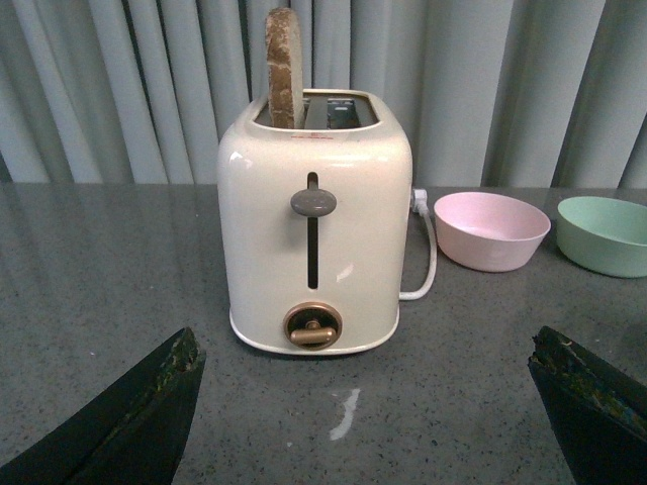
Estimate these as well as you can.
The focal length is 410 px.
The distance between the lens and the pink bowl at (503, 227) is 46.8cm.
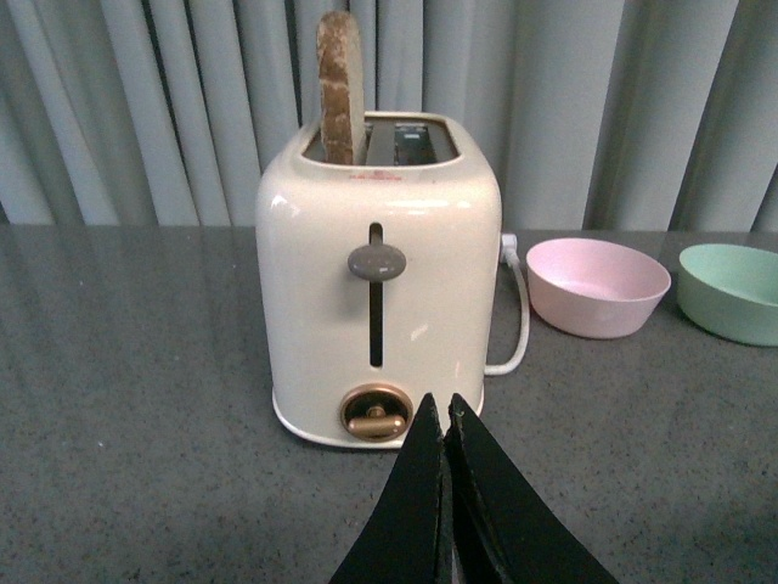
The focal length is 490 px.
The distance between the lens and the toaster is 20.0cm.
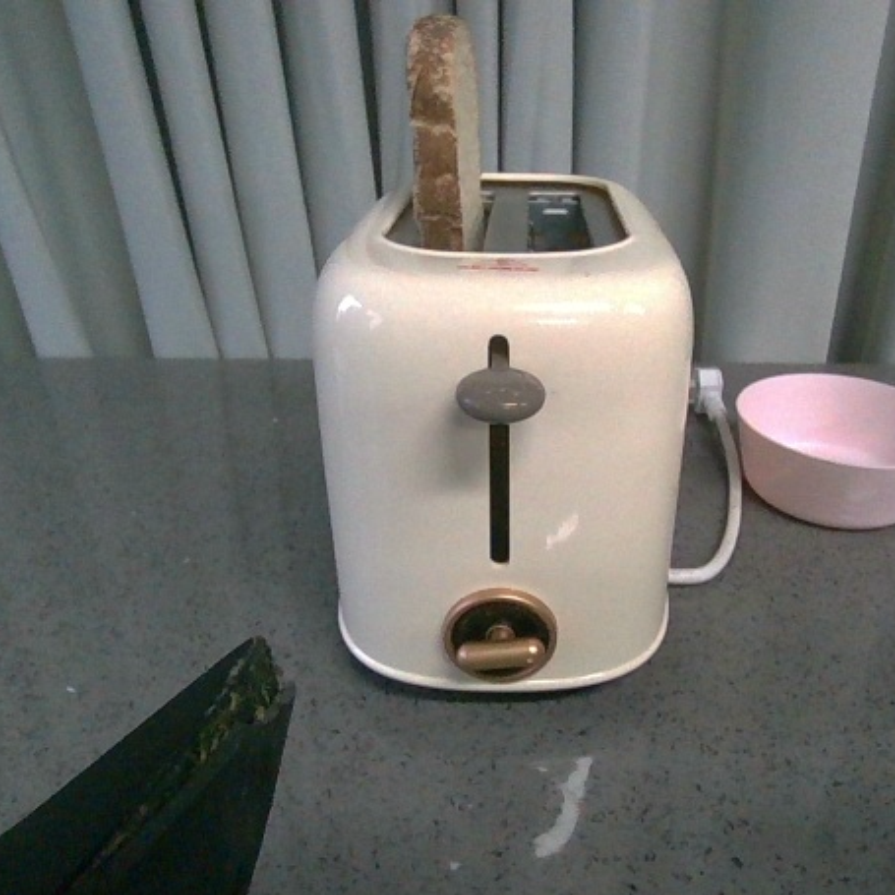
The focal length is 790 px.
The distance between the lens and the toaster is 21.1cm.
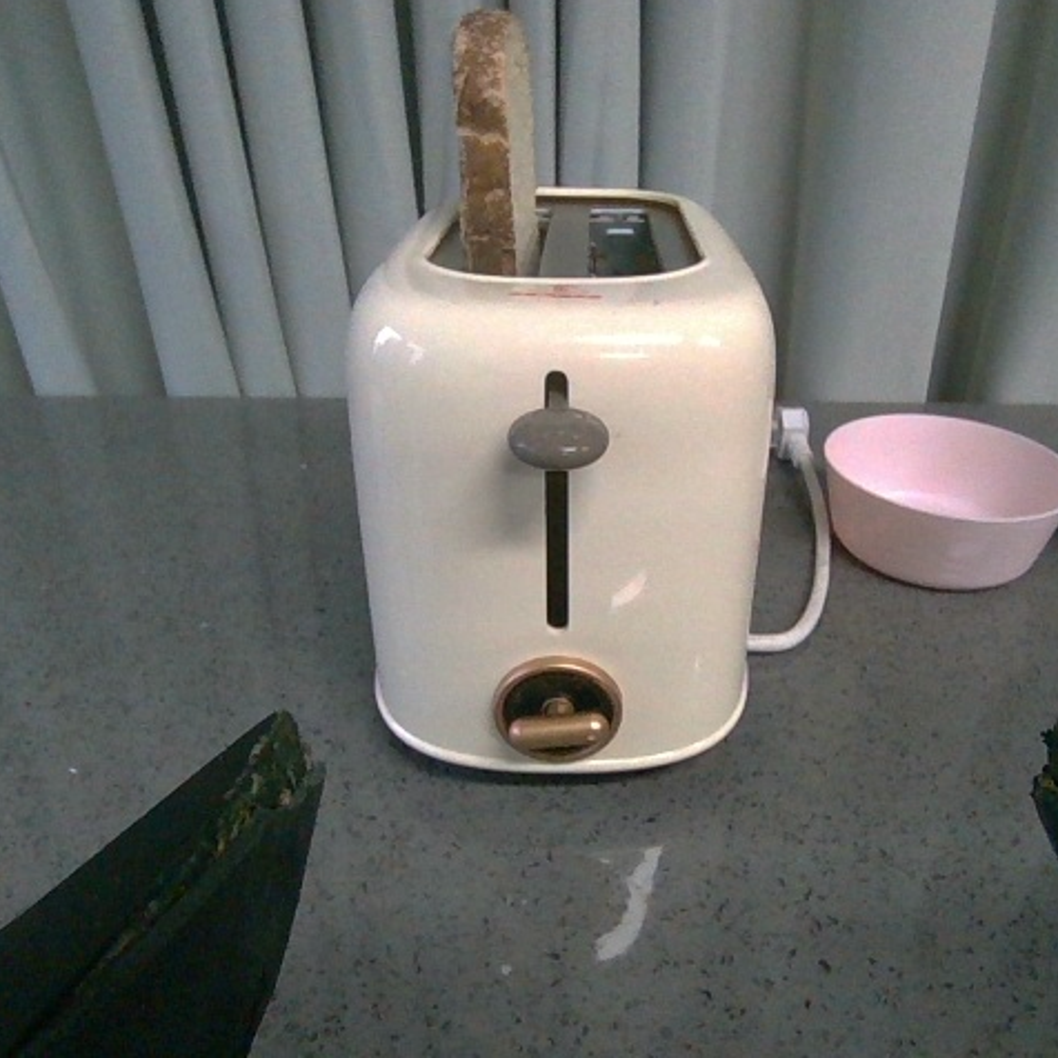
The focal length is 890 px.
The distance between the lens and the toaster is 21.0cm.
